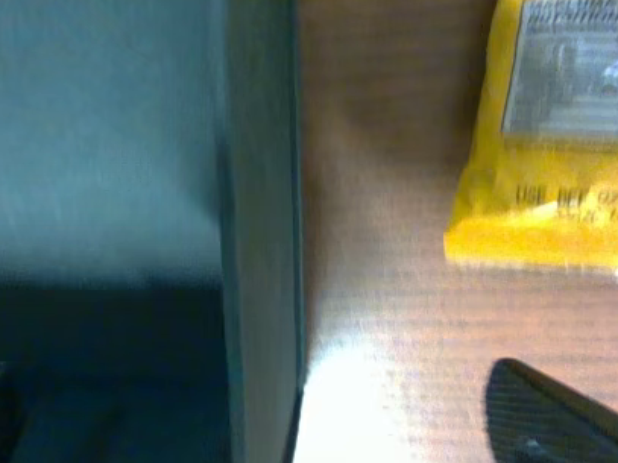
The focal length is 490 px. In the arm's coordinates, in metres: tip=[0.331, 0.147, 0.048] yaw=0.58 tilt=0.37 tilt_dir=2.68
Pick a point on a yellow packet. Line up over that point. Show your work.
Yellow packet: at (594, 190)
Where the gripper would land: (281, 313)
Error right in the picture: about 0.070 m
Error up in the picture: about 0.040 m
Picture right, in the arm's axes = (cos(yaw), sin(yaw)) = (cos(0.58), sin(0.58)) = (0.836, 0.548)
Picture up, in the arm's axes = (-sin(yaw), cos(yaw)) = (-0.548, 0.836)
Move = error right * picture right + error up * picture up = 0.070 * (0.836, 0.548) + 0.040 * (-0.548, 0.836) = (0.037, 0.072) m
Target = tip + move = (0.331, 0.147) + (0.037, 0.072) = (0.368, 0.219) m
Distance to move = sqrt(0.037^2 + 0.072^2) = 0.081 m
Lined up already (within 0.02 m)? 0.081 >= 0.02, so no
